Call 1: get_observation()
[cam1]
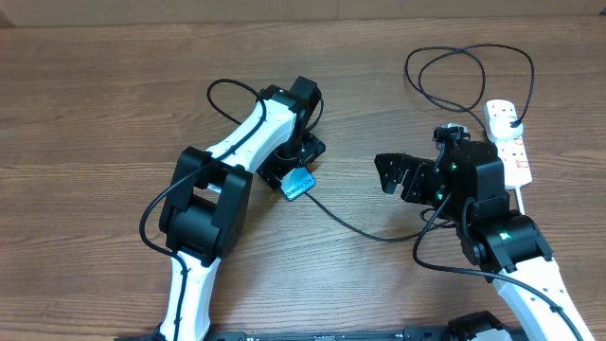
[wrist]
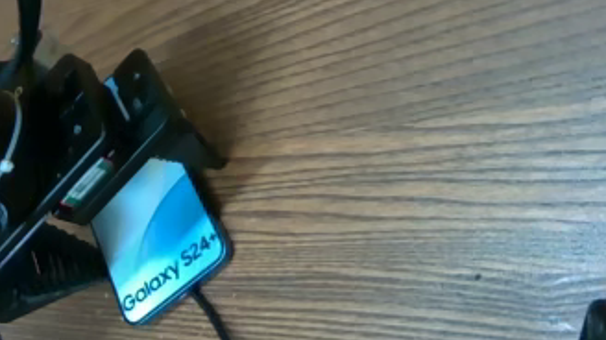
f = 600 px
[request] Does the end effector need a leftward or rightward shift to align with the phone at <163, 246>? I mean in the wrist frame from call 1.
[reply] I'd say left.
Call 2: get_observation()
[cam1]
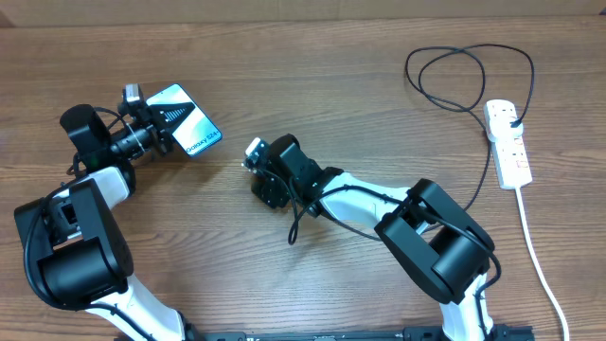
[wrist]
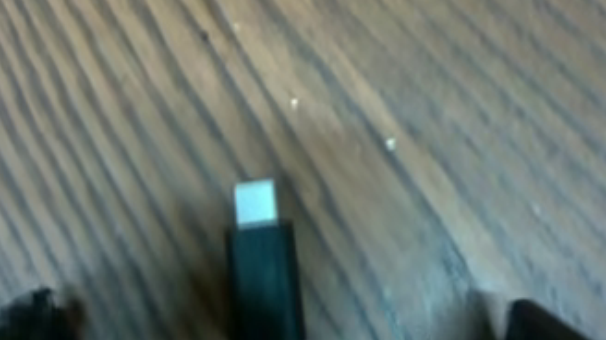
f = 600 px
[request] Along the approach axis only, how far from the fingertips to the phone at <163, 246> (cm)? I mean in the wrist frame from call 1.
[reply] About 20.3 centimeters, forward only.
